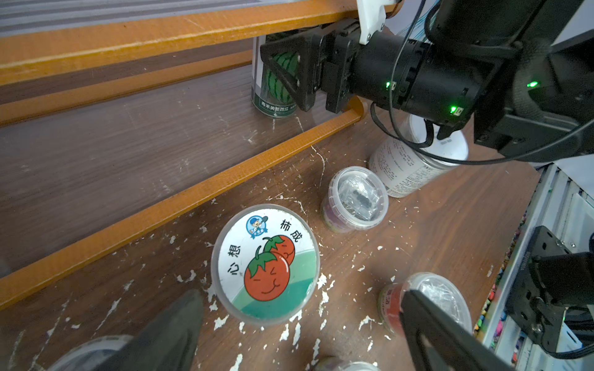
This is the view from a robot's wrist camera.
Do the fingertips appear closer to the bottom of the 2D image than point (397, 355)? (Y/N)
N.
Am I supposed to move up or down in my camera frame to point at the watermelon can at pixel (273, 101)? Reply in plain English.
Move up in the image.
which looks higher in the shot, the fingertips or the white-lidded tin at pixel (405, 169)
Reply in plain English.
The white-lidded tin at pixel (405, 169) is higher in the shot.
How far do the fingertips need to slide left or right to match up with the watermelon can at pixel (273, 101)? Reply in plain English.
3.5cm to the left, roughly.
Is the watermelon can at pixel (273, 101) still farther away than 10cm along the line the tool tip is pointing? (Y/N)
Y
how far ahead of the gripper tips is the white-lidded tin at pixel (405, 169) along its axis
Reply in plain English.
About 18.7cm, forward only.
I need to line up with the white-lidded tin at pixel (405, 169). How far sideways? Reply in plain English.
My estimate is 13.7cm to the right.
